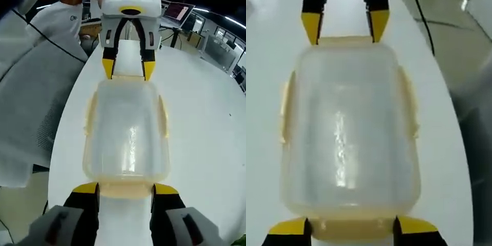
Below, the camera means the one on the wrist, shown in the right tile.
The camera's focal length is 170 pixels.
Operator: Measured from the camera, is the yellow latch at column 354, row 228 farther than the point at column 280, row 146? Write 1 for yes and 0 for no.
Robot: 0
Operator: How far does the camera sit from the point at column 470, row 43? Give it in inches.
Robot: approximately 66.8 inches
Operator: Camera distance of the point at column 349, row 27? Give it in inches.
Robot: approximately 12.6 inches
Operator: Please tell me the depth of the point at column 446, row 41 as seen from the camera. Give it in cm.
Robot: approximately 163.3 centimeters
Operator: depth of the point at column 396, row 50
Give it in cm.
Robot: approximately 29.5 centimeters
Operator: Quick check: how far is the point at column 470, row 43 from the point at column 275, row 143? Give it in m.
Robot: approximately 2.275 meters
